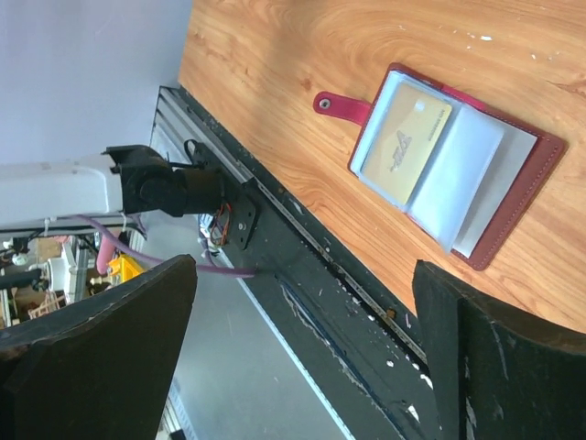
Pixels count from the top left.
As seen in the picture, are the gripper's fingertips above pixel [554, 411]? yes
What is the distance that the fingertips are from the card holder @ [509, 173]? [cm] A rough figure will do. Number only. 18
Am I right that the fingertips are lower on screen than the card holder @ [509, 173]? yes
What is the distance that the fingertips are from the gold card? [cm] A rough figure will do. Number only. 20
